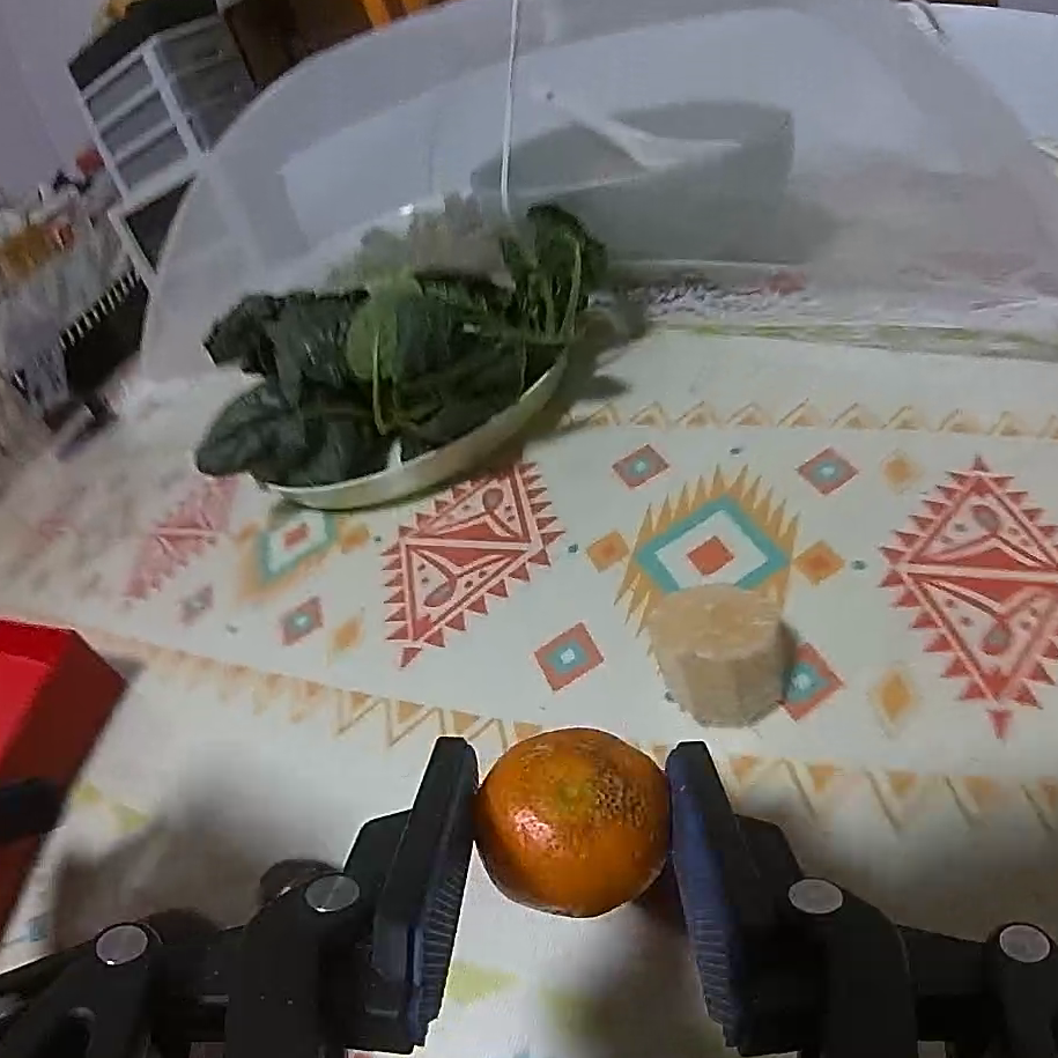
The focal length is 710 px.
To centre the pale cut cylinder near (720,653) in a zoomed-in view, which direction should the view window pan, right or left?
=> right
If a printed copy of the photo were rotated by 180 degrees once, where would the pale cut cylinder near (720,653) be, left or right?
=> left
